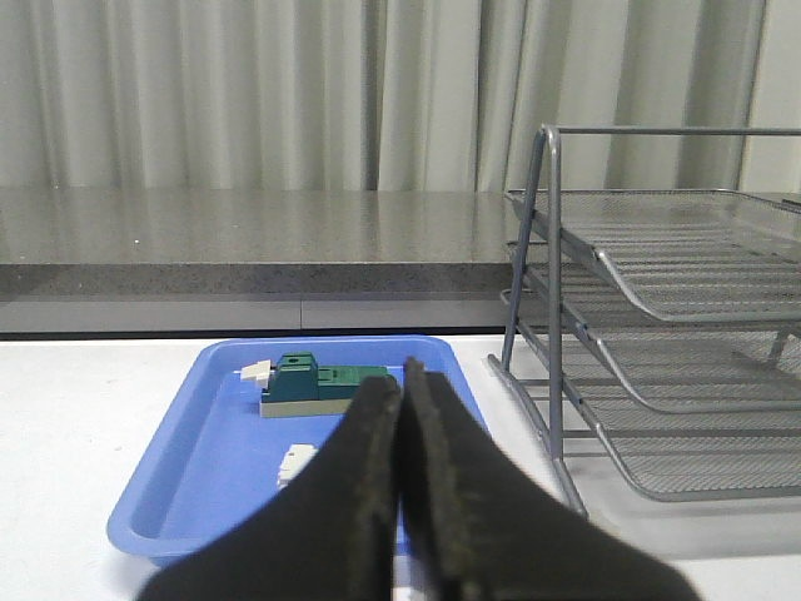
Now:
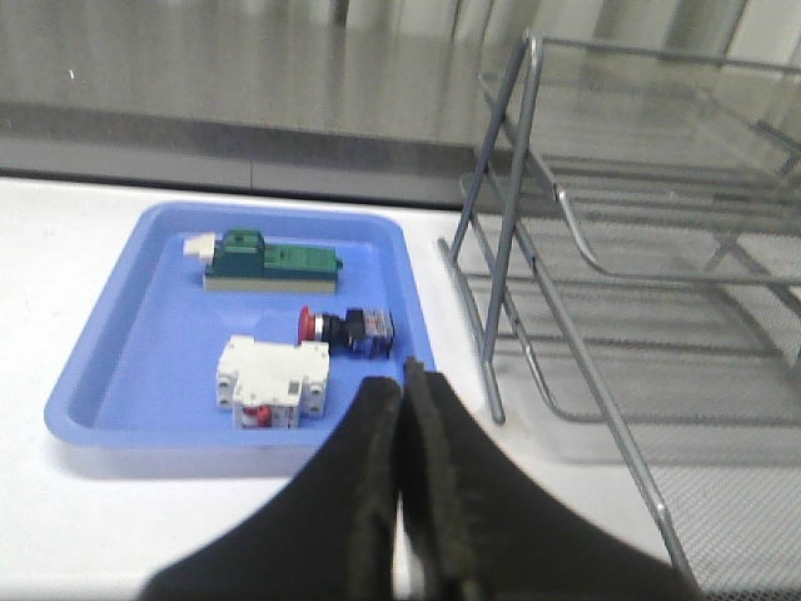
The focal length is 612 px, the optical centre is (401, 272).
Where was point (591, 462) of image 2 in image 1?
[693, 554]
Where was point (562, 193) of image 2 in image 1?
[602, 253]
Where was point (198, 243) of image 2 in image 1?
[254, 368]
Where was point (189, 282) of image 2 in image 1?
[246, 411]
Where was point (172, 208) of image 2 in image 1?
[228, 345]
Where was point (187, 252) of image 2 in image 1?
[243, 378]
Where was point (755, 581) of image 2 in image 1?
out of view
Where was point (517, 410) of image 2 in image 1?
[600, 508]
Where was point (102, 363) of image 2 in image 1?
[163, 485]
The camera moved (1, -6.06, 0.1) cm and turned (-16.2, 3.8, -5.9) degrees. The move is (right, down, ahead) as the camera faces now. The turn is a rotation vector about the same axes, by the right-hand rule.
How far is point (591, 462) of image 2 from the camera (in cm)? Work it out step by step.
Same point in image 1: (693, 554)
Lens distortion: small
Without the rotation = (693, 554) rotated by (16.2, -3.8, 5.9) degrees = (604, 382)
Disparity in y = 382 - 462 = -80 px
Pixels from centre = 382 - 272 = 110 px
Depth = (focal length * move down - pixels from centre * move ahead) / disparity = (612 * (-6.06) - 110 * 0.1) / (-80) = (-3708.72 - 11) / (-80) = -3719.72 / (-80) = 46.5 cm
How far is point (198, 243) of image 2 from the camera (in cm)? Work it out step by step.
Same point in image 1: (254, 368)
Lens distortion: small
Without the rotation = (254, 368) rotated by (16.2, -3.8, 5.9) degrees = (210, 176)
Disparity in y = 176 - 243 = -67 px
Pixels from centre = 176 - 272 = -96 px
Depth = (focal length * move down - pixels from centre * move ahead) / disparity = (612 * (-6.06) - (-96) * 0.1) / (-67) = (-3708.72 - (-9.6)) / (-67) = -3699.12 / (-67) = 55.2 cm
